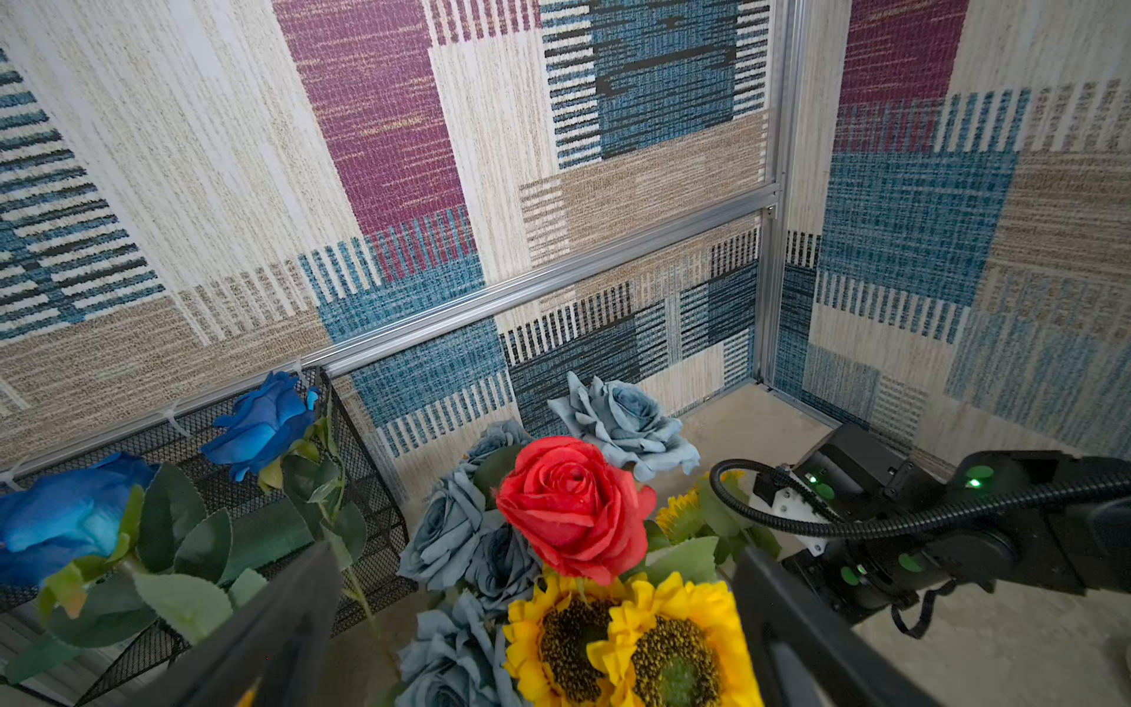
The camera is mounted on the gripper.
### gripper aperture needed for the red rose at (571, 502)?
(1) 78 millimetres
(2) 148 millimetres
1

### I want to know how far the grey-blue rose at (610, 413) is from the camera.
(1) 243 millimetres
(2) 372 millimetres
1

